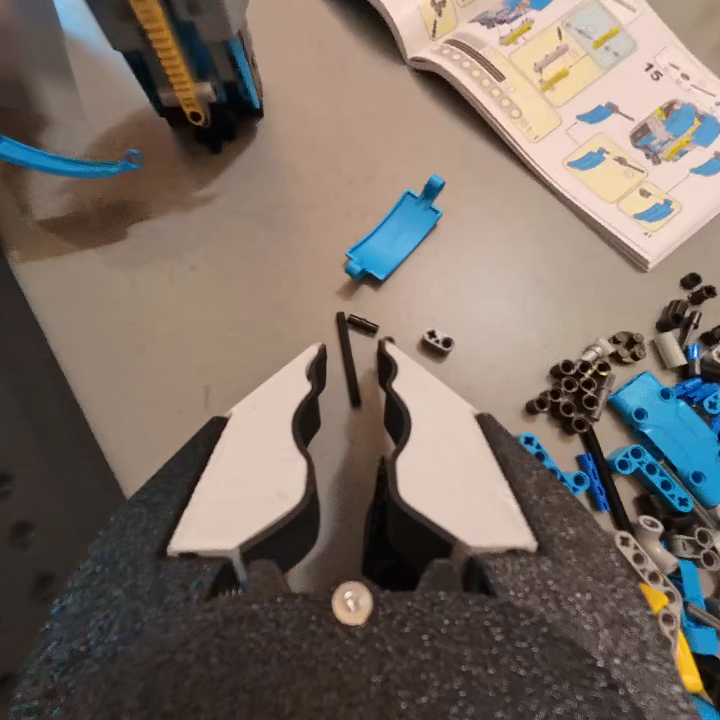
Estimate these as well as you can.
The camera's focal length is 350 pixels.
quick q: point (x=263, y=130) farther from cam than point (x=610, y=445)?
yes
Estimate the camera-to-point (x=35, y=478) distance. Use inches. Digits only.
5.3
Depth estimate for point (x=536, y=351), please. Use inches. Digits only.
6.7
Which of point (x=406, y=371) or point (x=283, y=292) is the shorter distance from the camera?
point (x=406, y=371)
